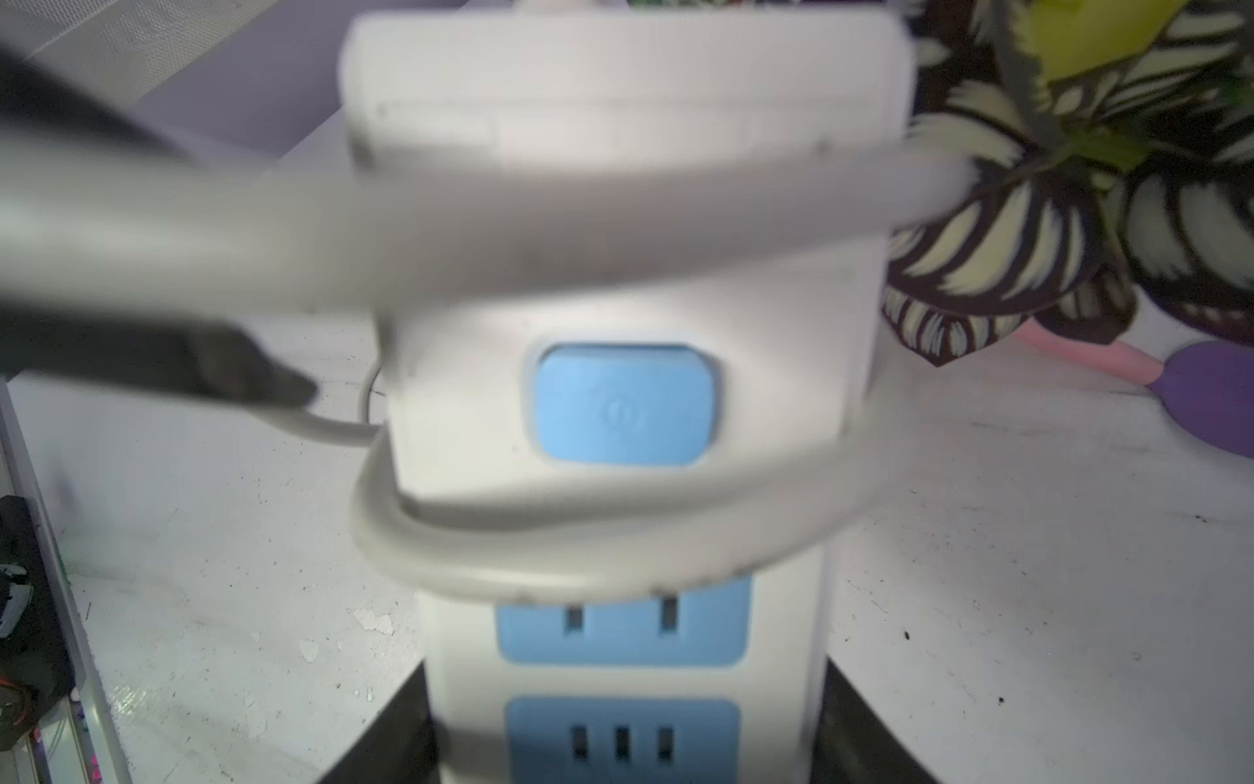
the blue button aperture needed: 1.4 cm
distance camera to the blue button: 5.2 cm
the blue button len: 2.1 cm
